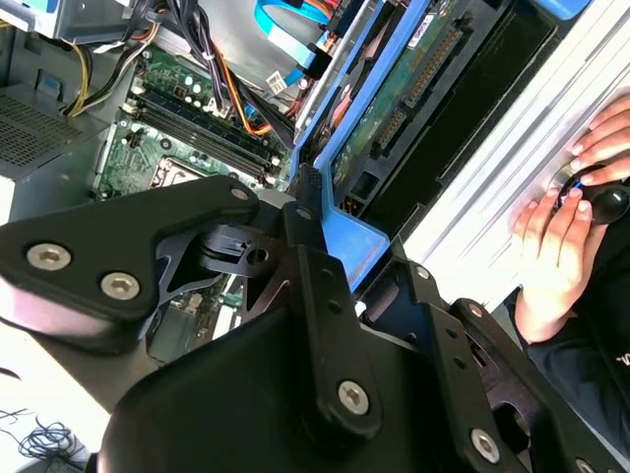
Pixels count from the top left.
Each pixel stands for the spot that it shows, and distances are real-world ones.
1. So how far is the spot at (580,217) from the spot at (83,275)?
The distance separating the spot at (580,217) and the spot at (83,275) is roughly 46.3 centimeters.
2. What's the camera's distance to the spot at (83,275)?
The range from the camera to the spot at (83,275) is 6.4 centimeters.
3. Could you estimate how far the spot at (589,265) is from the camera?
The spot at (589,265) sits 42.3 centimeters from the camera.
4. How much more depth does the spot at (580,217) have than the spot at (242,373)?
Measured from the camera, the spot at (580,217) sits behind the spot at (242,373) by 33.7 centimeters.
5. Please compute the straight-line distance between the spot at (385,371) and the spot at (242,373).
The distance separating the spot at (385,371) and the spot at (242,373) is roughly 3.1 centimeters.
